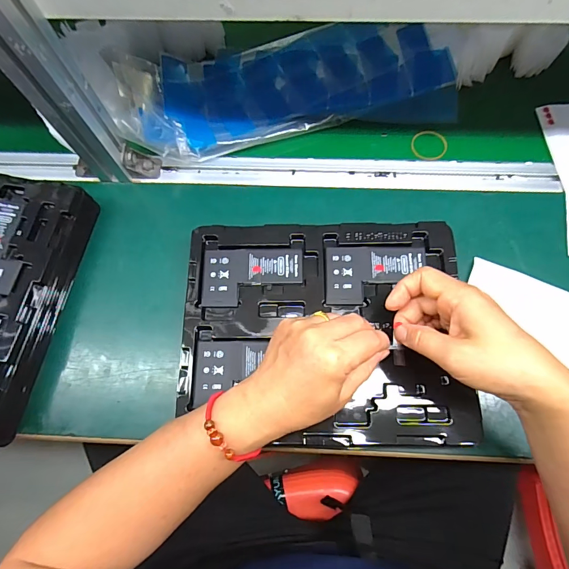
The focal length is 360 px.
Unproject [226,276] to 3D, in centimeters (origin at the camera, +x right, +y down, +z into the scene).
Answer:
(-6.0, -0.8, 38.0)

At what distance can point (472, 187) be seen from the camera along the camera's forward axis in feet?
1.462

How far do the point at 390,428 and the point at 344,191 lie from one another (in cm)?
28.1

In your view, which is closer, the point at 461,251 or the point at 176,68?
the point at 461,251

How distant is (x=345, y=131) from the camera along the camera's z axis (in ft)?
1.558

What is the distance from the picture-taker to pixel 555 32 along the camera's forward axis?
1.517ft

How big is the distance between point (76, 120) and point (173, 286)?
0.192m

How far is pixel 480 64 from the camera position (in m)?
0.473

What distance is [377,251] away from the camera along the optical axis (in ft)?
1.257

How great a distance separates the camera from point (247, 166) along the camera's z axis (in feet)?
1.548

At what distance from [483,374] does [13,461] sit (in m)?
1.407

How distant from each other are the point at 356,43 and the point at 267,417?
49.1 centimetres

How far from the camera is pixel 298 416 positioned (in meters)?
0.271

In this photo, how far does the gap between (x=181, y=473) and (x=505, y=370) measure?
0.246 m

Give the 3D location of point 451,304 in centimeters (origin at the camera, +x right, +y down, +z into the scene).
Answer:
(12.7, 1.5, 27.6)

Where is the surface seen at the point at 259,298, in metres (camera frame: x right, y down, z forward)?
(-0.026, 0.014, 0.372)

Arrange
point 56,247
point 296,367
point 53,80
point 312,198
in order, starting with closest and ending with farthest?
point 296,367 → point 53,80 → point 56,247 → point 312,198

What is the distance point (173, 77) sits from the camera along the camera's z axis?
1.537 feet

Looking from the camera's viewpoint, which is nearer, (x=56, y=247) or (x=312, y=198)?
(x=56, y=247)

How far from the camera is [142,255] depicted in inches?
16.93

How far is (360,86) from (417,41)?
3.95 inches

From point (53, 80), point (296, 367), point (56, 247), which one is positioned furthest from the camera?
point (56, 247)

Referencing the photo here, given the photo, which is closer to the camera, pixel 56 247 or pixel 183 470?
pixel 183 470
